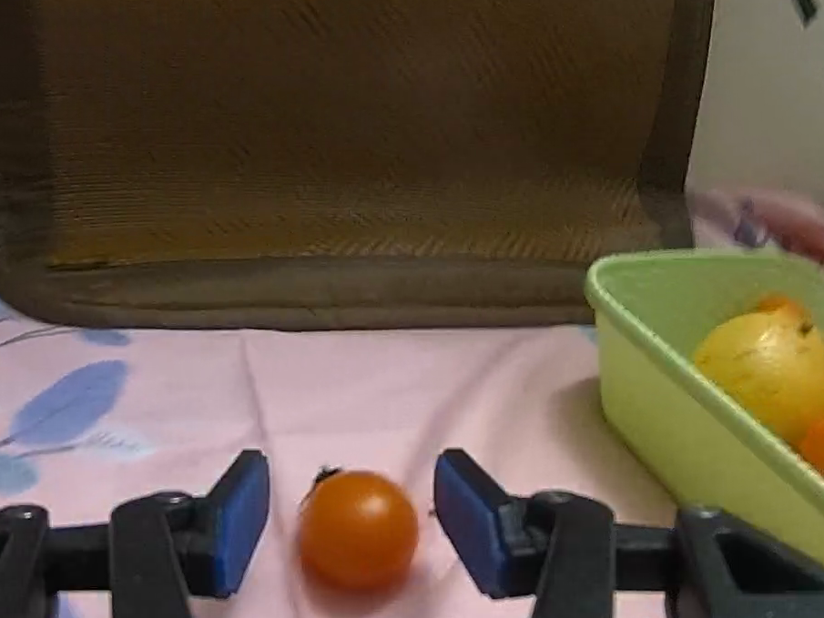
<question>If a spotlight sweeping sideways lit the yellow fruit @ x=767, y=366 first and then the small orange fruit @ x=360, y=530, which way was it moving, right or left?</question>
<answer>left</answer>
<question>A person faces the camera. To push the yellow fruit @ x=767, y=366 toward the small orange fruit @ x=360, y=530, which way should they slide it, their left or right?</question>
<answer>right</answer>
